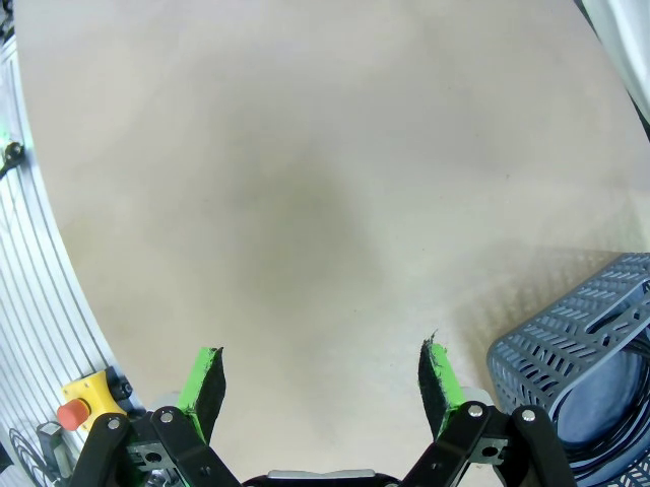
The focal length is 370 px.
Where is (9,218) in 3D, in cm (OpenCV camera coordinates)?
(-52.2, -5.6, 44.5)

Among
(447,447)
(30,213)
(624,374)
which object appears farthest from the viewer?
(30,213)

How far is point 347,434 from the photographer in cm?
29.9

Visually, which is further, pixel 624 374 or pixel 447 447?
pixel 624 374

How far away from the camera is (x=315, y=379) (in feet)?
0.972

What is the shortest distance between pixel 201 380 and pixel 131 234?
0.236 meters

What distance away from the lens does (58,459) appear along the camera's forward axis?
43.3cm

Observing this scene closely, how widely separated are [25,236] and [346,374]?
53.2 centimetres

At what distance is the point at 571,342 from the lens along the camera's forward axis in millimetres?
207

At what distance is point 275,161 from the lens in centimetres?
28.7

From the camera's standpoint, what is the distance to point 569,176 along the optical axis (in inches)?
11.02

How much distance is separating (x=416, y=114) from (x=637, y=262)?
0.797ft

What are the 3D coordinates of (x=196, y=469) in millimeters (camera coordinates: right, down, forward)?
(-29, 48, 69)

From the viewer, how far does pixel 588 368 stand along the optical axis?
0.545 feet

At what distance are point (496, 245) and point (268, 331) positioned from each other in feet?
0.666

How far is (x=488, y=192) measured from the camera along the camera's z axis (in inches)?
11.15

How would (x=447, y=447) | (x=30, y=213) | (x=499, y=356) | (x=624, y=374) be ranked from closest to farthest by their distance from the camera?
(x=447, y=447)
(x=499, y=356)
(x=624, y=374)
(x=30, y=213)

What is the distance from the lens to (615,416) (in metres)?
0.289

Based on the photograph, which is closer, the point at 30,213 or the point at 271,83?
the point at 271,83

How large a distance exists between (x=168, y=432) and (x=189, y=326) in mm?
232

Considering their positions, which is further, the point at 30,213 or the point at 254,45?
the point at 30,213

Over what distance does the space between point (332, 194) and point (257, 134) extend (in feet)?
0.259

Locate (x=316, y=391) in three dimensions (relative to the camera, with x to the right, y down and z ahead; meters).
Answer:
(-0.007, 0.118, 0.297)
